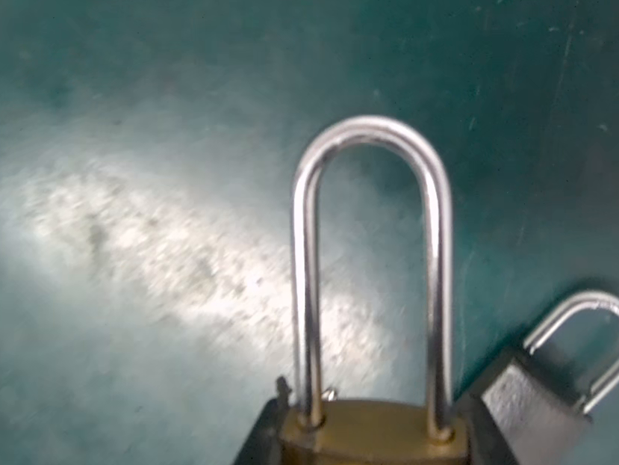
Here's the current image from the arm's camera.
the spot at (72,423) depth estimate (millimetres) = 188
more remote of the spot at (33,111) and the spot at (28,421) = spot at (28,421)
farther one between the spot at (551,265) and the spot at (107,301) = spot at (107,301)
the spot at (98,199) depth from viewpoint (millimetres) = 159
range to the spot at (238,385) (millimetres) = 173
the spot at (72,423) distance from the spot at (107,301) (millimetres) = 44
